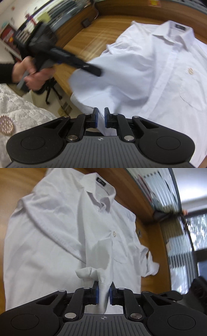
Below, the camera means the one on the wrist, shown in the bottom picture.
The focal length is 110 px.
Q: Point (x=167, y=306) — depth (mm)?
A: 60 mm.
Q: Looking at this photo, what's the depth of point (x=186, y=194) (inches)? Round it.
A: 19 in.
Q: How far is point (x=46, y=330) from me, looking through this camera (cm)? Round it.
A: 4 cm.
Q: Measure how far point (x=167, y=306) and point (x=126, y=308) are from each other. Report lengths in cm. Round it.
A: 3 cm.
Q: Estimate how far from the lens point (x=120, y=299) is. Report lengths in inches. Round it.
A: 4 in.
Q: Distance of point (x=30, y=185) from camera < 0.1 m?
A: No.
